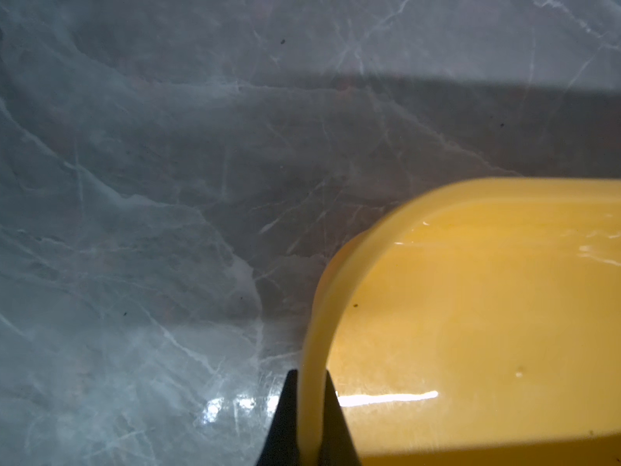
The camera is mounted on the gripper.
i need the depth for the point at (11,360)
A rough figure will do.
13 cm
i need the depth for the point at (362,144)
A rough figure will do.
13 cm
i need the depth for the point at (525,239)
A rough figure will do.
14 cm
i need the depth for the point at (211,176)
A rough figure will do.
13 cm
